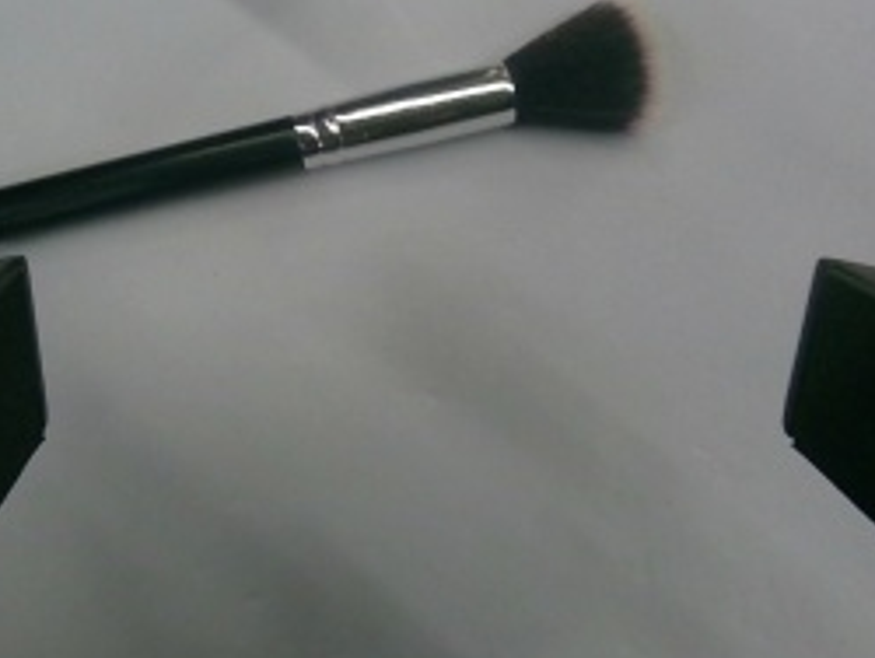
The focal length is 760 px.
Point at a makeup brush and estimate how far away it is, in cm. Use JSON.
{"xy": [568, 82], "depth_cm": 15.8}
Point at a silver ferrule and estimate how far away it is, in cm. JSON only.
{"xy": [439, 110], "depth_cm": 15.9}
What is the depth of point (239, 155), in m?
0.160
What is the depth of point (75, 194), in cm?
16.0
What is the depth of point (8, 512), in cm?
15.6
